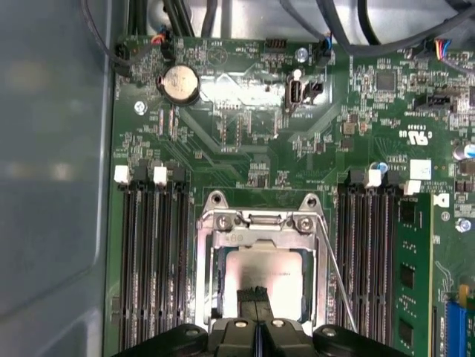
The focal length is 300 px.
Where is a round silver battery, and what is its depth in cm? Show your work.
Position in the image: (182, 83)
Opposite edges: (165, 71), (197, 97)
Apparent span = √((197 − 165)² + (97 − 71)²) = 41 px
True span ≈ 2.3 cm
Depth = focal length × true span ÷ apparent span = 300 × 2.3 ÷ 41 = 16.8 cm
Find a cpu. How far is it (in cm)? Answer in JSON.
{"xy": [271, 268], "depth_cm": 16.4}
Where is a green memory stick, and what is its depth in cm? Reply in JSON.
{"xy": [412, 268], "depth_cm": 15.3}
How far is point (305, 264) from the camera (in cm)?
16.7
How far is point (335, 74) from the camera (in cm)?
17.7
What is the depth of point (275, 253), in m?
0.165
